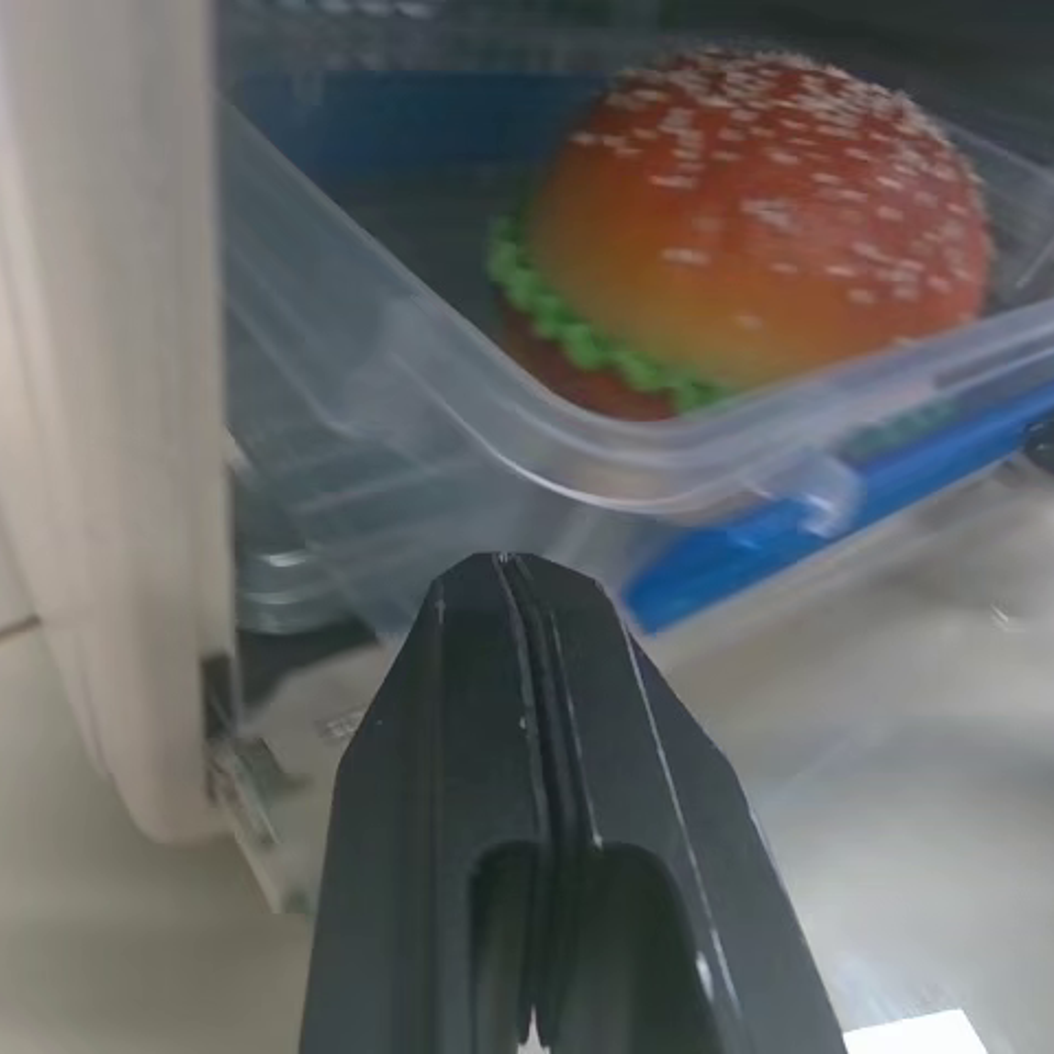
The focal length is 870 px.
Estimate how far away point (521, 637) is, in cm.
7.3
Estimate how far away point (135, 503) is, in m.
0.090
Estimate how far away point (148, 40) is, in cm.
6.5
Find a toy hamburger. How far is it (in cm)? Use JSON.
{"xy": [809, 247], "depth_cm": 15.1}
